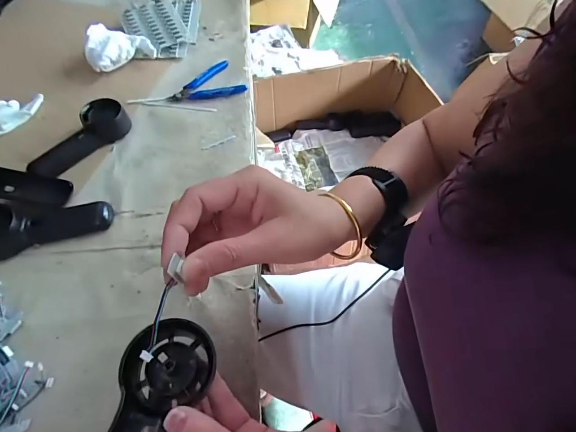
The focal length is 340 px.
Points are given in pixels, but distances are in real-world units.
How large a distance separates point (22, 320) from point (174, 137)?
0.291m

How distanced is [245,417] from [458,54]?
208.9cm

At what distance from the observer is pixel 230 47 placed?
610 millimetres

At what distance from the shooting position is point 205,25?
0.656 meters

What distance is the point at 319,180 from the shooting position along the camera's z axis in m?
0.927

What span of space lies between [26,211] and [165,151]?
0.182m

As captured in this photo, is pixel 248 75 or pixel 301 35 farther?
pixel 301 35

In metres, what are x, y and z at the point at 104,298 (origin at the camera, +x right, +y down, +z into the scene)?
(-0.200, 0.089, 0.372)

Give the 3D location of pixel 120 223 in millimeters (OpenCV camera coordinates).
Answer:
(-206, 9, 420)

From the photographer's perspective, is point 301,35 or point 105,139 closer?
point 105,139

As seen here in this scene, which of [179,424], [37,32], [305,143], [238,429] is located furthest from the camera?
[305,143]

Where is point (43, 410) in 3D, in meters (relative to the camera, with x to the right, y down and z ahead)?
(-0.222, 0.177, 0.311)

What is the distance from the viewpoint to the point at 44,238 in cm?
40.3

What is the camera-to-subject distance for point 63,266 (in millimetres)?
390

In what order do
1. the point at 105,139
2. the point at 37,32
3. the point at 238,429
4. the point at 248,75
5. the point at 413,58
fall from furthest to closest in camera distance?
the point at 413,58
the point at 37,32
the point at 248,75
the point at 105,139
the point at 238,429

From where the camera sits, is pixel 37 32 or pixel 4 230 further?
pixel 37 32

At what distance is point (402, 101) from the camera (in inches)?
39.53

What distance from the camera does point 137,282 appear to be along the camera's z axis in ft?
1.247

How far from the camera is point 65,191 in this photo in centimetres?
43.1

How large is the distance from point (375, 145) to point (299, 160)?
0.229 meters

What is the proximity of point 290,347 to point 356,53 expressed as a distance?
187.9cm

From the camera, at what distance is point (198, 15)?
65.6 centimetres

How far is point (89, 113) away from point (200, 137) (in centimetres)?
15.8
